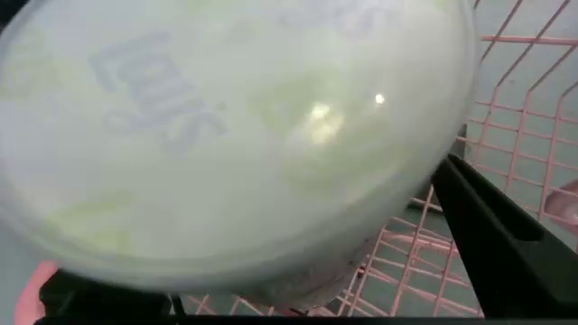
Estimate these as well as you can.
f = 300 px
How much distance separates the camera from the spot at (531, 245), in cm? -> 7.3
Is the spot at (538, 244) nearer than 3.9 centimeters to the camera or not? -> No.
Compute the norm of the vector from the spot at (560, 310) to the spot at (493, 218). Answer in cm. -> 2.5
